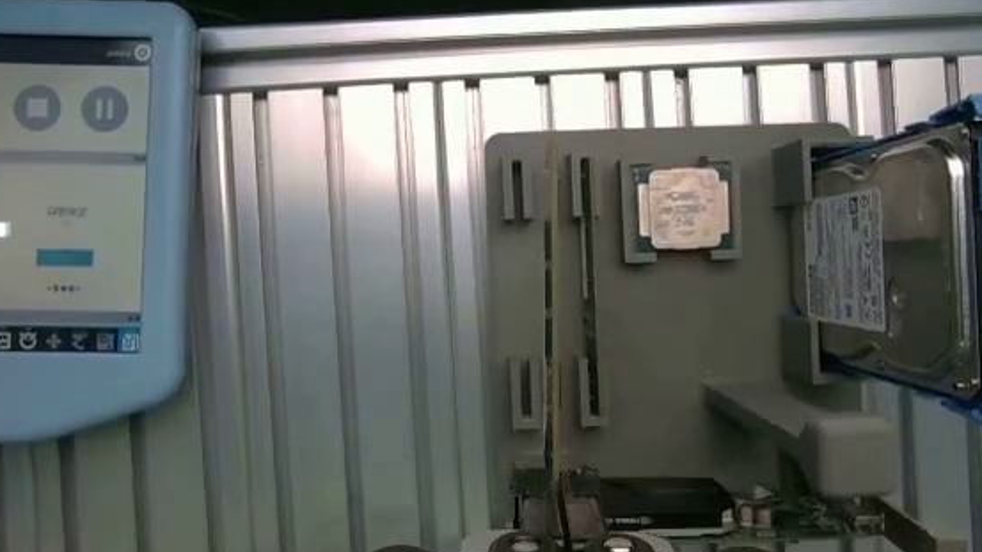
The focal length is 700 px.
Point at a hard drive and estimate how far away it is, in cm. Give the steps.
Pixel: (911, 270)
Edge pixels: (909, 386), (916, 128)
Size in the image = sqrt((916 - 909)**2 + (386 - 128)**2) = 258 px
Actual size ~ 10.5 cm
Depth = focal length * actual size / size in the image = 700 * 10.5 / 258 = 28.5 cm
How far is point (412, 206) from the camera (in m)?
0.395
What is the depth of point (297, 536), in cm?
39.0
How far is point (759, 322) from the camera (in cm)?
39.1
